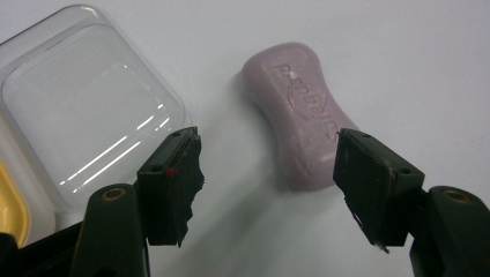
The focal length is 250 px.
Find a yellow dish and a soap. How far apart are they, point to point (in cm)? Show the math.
Yellow dish: pixel (12, 208), depth ≈ 12.0 cm
Soap: pixel (301, 113), depth ≈ 13.8 cm
Gap in the image plane ≈ 15.1 cm
Depth gap = 13.8 − 12.0 = 1.8 cm
Distance = √(gap in the image plane² + depth gap²) = √(15.1² + 1.8²) = 15.2 cm
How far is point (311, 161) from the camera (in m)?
0.132
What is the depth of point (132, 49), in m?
0.190
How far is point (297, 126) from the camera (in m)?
0.137
